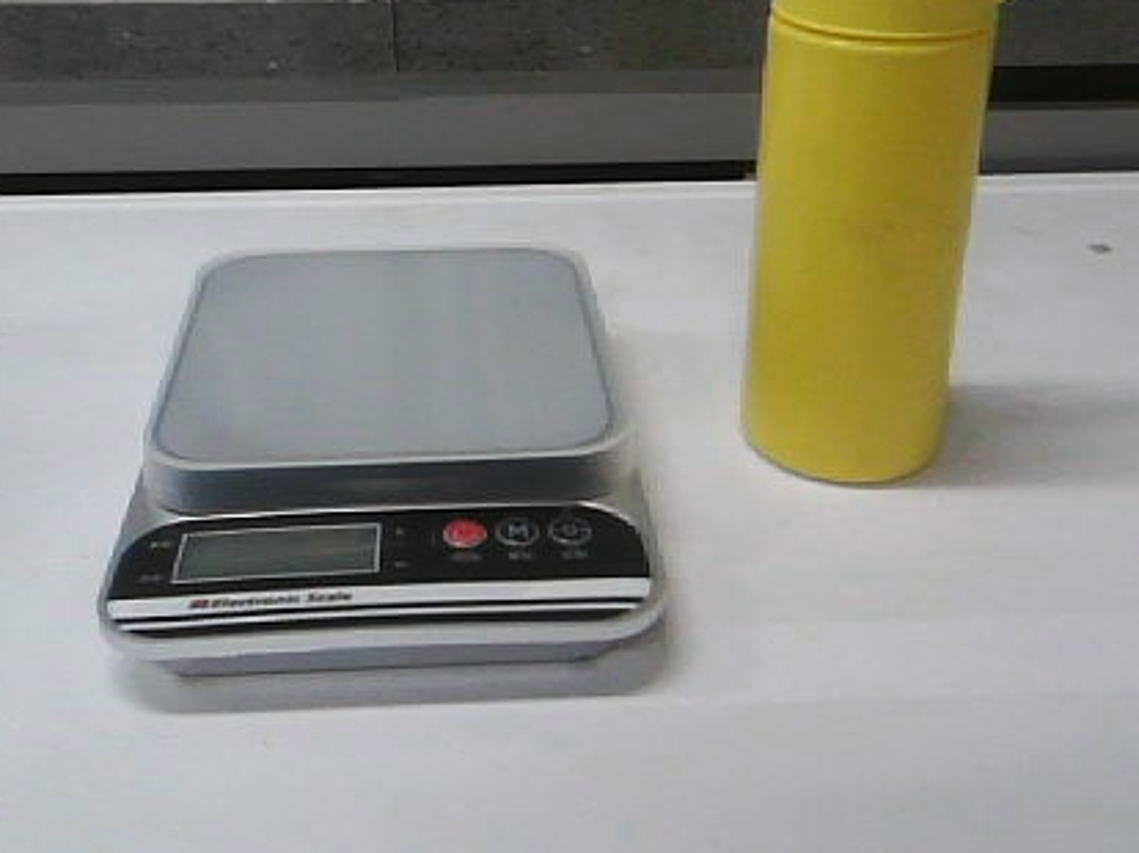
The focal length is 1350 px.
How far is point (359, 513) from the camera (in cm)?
37.6
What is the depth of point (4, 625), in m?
0.366
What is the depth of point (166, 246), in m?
0.598
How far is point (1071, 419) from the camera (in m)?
0.456
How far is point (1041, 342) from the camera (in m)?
0.506
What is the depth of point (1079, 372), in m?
0.484
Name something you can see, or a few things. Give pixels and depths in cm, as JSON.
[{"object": "yellow squeeze bottle", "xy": [887, 17], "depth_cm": 36.8}, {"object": "silver electronic kitchen scale", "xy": [386, 499], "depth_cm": 37.8}]
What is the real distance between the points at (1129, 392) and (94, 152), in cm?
47.3
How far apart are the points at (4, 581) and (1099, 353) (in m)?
0.382
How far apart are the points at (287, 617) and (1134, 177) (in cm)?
50.3
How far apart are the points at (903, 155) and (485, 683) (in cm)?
18.5
